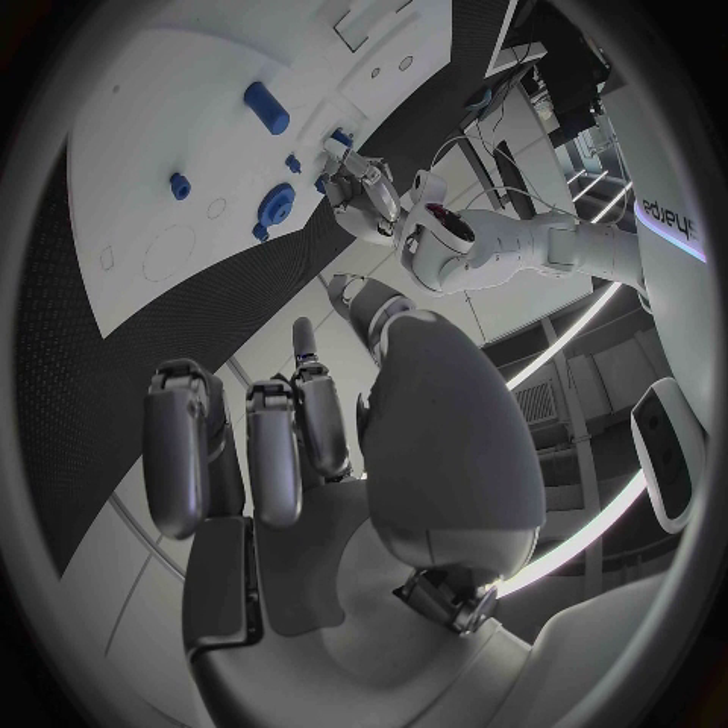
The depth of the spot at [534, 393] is 206.3 centimeters.
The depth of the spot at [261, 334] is 126.1 centimeters.
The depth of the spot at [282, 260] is 50.4 centimeters.
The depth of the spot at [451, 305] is 150.1 centimeters.
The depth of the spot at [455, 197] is 116.1 centimeters.
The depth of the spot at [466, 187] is 108.9 centimeters.
